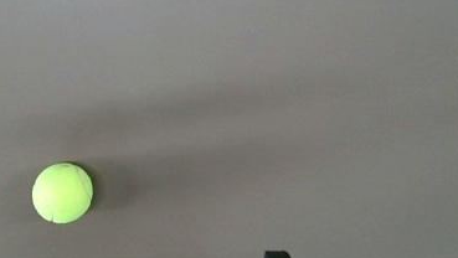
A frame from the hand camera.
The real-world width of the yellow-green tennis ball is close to 6.5 centimetres.
